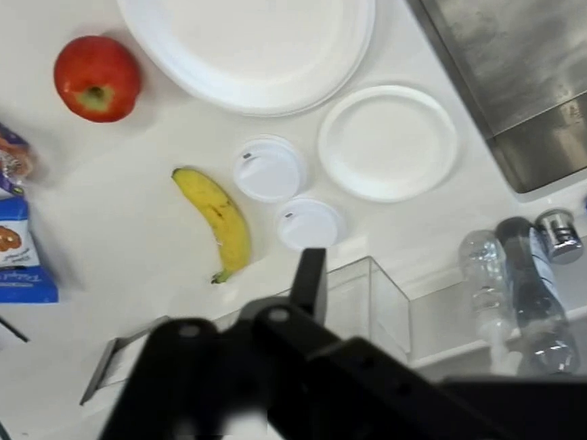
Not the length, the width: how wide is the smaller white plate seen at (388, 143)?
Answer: Around 14.9 centimeters.
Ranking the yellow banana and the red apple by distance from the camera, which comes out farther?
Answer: The yellow banana.
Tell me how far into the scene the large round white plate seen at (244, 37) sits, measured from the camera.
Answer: Around 46.4 centimeters.
